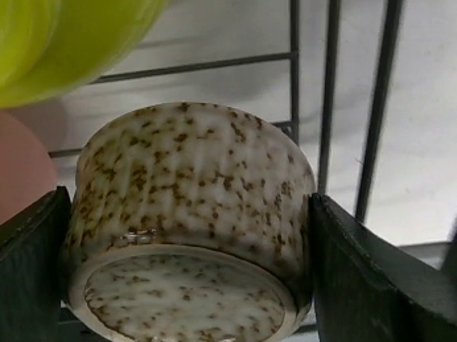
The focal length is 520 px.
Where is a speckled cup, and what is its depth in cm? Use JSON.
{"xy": [185, 251], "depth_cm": 11.1}
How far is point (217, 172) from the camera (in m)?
0.120
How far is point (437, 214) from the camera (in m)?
0.280
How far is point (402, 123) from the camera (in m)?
0.231
